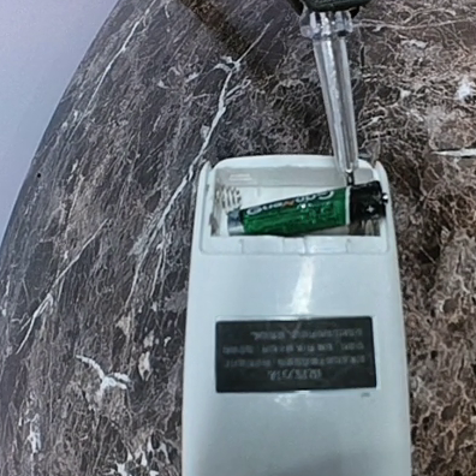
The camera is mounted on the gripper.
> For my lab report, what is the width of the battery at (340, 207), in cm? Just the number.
1
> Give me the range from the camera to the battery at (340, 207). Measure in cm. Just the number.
11
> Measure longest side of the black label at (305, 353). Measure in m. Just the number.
0.04
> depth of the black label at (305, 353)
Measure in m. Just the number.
0.09
